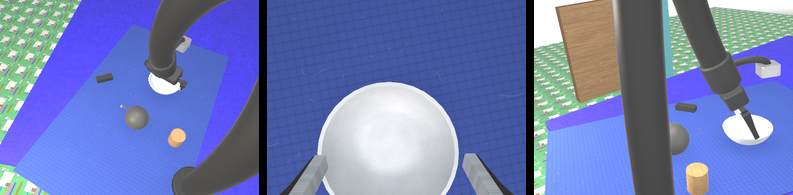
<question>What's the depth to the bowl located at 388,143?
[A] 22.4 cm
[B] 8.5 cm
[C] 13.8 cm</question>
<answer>C</answer>
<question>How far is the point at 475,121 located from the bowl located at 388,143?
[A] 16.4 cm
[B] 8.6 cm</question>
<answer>B</answer>
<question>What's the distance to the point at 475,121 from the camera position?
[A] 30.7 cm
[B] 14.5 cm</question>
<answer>B</answer>
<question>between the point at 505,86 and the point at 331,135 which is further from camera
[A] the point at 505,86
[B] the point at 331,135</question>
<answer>A</answer>
